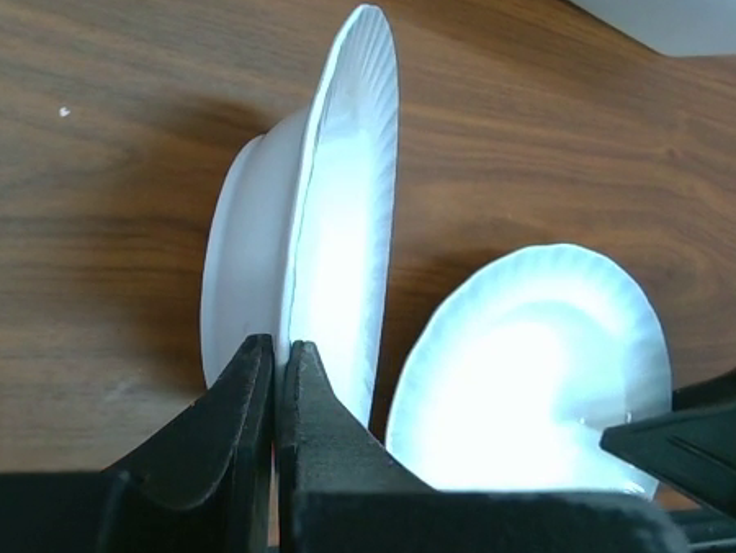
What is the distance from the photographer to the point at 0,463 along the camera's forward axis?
0.839ft

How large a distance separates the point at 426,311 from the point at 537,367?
7.8 centimetres

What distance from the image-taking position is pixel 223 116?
290 millimetres

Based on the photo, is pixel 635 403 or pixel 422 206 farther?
pixel 635 403

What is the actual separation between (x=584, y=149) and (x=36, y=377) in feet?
1.109

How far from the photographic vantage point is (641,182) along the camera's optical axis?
17.37 inches

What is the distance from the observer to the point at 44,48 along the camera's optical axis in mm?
249

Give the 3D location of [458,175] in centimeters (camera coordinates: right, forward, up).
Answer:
(5.0, 36.2, 5.7)

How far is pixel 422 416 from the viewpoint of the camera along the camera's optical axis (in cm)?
32.1

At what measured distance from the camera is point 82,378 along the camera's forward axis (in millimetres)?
269

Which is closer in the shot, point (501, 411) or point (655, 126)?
point (501, 411)

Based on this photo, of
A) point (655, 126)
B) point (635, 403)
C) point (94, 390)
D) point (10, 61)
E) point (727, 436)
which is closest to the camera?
point (10, 61)

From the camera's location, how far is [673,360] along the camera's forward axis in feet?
1.554

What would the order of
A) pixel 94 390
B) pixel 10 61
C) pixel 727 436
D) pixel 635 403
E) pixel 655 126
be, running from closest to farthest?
pixel 10 61, pixel 94 390, pixel 727 436, pixel 635 403, pixel 655 126

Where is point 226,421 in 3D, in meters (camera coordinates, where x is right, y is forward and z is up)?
(-0.021, 0.094, -0.021)

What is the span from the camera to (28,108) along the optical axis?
24.8 centimetres

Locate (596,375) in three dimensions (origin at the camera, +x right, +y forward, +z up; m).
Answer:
(0.136, 0.395, -0.059)

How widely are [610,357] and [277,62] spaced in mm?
258

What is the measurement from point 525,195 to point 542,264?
2.26 inches

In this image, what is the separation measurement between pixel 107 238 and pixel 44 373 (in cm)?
6.3

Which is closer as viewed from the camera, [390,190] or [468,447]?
[390,190]

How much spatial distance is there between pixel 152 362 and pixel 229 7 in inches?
6.60

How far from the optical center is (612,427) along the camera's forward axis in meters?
0.378
